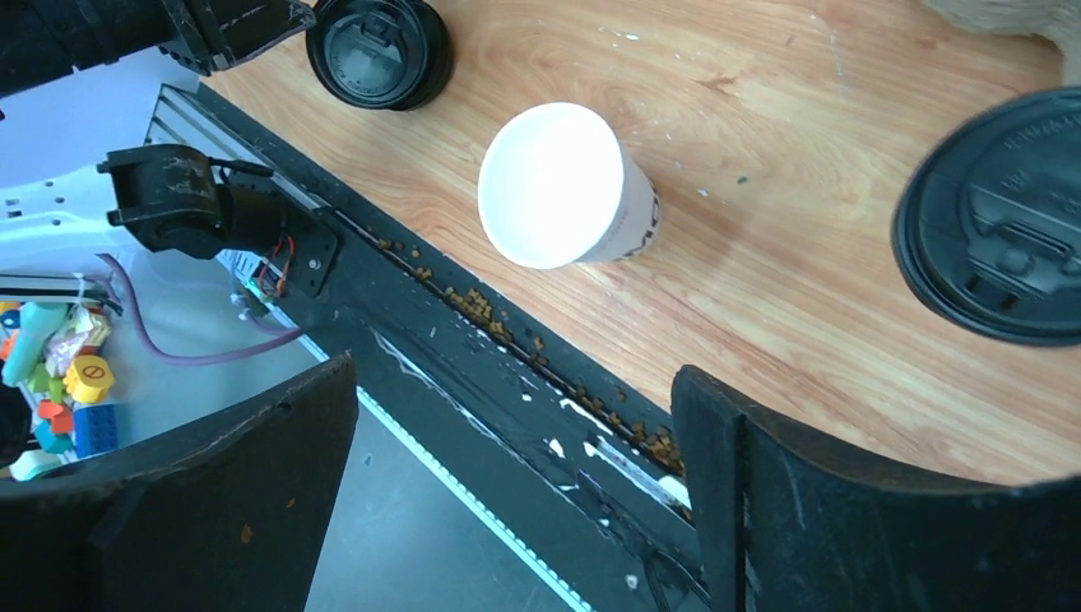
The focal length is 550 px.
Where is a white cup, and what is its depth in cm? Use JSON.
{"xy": [569, 200], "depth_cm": 28.6}
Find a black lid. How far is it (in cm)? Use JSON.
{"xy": [988, 211], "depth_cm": 19.2}
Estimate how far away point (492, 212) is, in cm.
30.7
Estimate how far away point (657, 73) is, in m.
0.375
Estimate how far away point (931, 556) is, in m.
0.052
